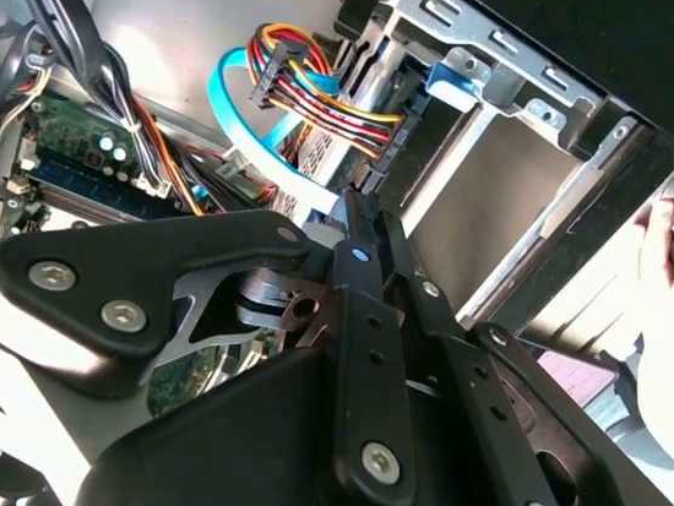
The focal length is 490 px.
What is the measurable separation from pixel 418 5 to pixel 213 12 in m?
0.191

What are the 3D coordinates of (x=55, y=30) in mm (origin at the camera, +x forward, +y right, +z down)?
(197, -116, -92)

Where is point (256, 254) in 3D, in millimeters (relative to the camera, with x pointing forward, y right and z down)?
(101, -17, 0)

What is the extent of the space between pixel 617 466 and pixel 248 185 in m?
0.230

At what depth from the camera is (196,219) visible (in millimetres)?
98

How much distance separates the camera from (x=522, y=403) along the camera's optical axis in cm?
10.6

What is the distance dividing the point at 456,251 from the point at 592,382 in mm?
309

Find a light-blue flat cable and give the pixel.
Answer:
[238,130]

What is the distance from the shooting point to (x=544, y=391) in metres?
0.105

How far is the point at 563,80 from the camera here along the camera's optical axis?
0.156 m

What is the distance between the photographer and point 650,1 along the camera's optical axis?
14.2 centimetres

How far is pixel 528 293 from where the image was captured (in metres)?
0.195

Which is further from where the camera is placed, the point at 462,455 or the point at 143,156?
the point at 143,156

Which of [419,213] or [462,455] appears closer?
[462,455]

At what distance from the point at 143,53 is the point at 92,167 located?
0.256ft

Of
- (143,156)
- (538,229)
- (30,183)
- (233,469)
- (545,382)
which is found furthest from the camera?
(30,183)

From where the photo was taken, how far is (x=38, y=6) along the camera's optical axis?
181mm

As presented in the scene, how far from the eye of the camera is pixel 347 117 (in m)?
0.164
